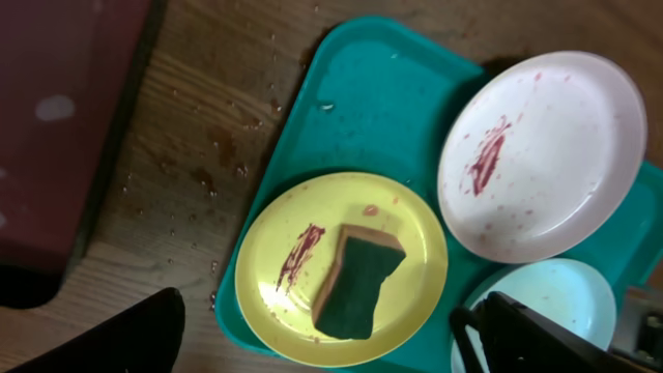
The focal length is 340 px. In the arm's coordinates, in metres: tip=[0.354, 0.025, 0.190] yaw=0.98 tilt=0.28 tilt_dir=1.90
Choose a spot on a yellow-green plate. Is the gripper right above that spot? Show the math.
Yellow-green plate: pixel (337, 198)
Spot straight below the gripper: (292, 175)
Offset right in the image ~ 0.038 m
Offset up in the image ~ -0.020 m
Image right, in the arm's axes = (cos(yaw), sin(yaw)) = (cos(0.98), sin(0.98)) = (0.557, 0.830)
Image up, in the arm's axes = (-sin(yaw), cos(yaw)) = (-0.830, 0.557)
Move = offset right * image right + offset up * image up = 0.038 * (0.557, 0.830) + (-0.020) * (-0.830, 0.557) = (0.038, 0.020) m
New position = tip + move = (0.354, 0.025) + (0.038, 0.020) = (0.392, 0.045) m
Distance to move = sqrt(0.038**2 + 0.020**2) = 0.043 m
Lined up (within 0.02 m)? 0.043 >= 0.02, so no
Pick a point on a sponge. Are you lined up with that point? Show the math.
Sponge: pixel (369, 258)
Spot straight below the gripper: (292, 175)
Offset right in the image ~ 0.061 m
Offset up in the image ~ -0.065 m
Image right, in the arm's axes = (cos(yaw), sin(yaw)) = (cos(0.98), sin(0.98)) = (0.557, 0.830)
Image up, in the arm's axes = (-sin(yaw), cos(yaw)) = (-0.830, 0.557)
Move = offset right * image right + offset up * image up = 0.061 * (0.557, 0.830) + (-0.065) * (-0.830, 0.557) = (0.088, 0.014) m
New position = tip + move = (0.354, 0.025) + (0.088, 0.014) = (0.442, 0.039) m
Distance to move = sqrt(0.088**2 + 0.014**2) = 0.089 m
Lined up (within 0.02 m)? 0.089 >= 0.02, so no
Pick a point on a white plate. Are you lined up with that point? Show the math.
White plate: pixel (557, 110)
Spot straight below the gripper: (292, 175)
Offset right in the image ~ 0.226 m
Offset up in the image ~ 0.056 m
Image right, in the arm's axes = (cos(yaw), sin(yaw)) = (cos(0.98), sin(0.98)) = (0.557, 0.830)
Image up, in the arm's axes = (-sin(yaw), cos(yaw)) = (-0.830, 0.557)
Move = offset right * image right + offset up * image up = 0.226 * (0.557, 0.830) + 0.056 * (-0.830, 0.557) = (0.079, 0.219) m
New position = tip + move = (0.354, 0.025) + (0.079, 0.219) = (0.433, 0.244) m
Distance to move = sqrt(0.079**2 + 0.219**2) = 0.233 m
Lined up (within 0.02 m)? 0.233 >= 0.02, so no
